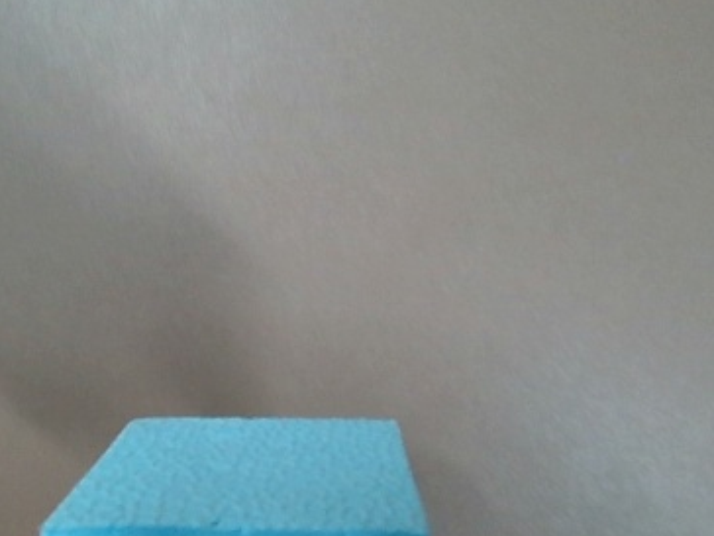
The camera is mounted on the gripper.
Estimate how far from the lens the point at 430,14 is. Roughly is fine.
about 237 millimeters
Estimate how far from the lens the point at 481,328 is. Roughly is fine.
about 246 millimeters
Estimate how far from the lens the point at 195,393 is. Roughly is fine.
about 241 millimeters
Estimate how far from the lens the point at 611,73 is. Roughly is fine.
about 242 millimeters
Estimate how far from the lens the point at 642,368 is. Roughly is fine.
about 251 millimeters
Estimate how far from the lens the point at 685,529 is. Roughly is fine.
about 257 millimeters
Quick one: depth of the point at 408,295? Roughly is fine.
about 243 millimeters
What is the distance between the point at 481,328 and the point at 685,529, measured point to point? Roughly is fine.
about 100 millimeters
